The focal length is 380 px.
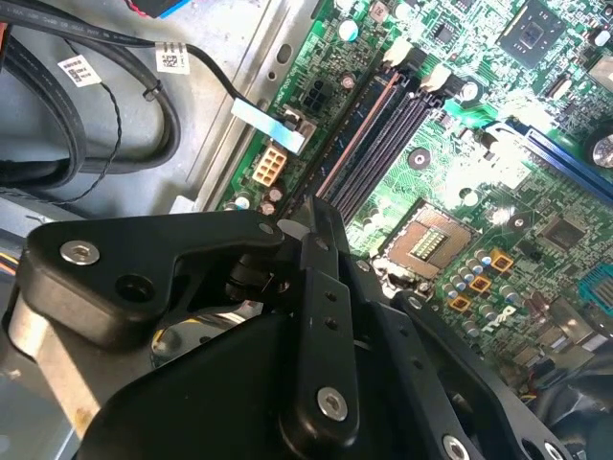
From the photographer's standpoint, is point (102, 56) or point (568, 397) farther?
point (568, 397)

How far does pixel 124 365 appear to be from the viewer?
6.5cm

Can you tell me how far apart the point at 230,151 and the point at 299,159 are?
40 mm

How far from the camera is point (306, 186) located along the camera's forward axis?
0.621 ft

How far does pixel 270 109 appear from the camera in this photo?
186mm

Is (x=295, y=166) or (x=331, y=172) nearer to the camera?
(x=331, y=172)

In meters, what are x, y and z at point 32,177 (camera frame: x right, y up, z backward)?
(-0.136, 0.026, -0.186)

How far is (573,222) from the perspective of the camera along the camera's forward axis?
0.722 ft

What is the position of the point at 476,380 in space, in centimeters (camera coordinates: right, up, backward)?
(4.2, -3.7, -9.2)

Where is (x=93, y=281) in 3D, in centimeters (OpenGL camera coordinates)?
(-3.7, -0.9, -6.5)

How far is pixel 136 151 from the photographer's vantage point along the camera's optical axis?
0.210 meters

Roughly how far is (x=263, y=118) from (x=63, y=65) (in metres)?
0.103

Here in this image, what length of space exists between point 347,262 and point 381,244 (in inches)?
4.20

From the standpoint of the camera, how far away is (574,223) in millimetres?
220

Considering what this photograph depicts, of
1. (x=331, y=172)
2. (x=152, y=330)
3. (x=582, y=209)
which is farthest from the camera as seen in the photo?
(x=582, y=209)

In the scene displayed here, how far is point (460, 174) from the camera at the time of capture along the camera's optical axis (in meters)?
0.204

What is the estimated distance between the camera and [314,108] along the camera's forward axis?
17.5cm

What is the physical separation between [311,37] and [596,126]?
0.151 m

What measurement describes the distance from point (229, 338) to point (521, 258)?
0.710ft

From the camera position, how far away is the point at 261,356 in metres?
0.075

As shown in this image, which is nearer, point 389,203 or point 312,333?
point 312,333

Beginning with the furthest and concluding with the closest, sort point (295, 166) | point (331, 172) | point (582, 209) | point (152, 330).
point (582, 209), point (295, 166), point (331, 172), point (152, 330)
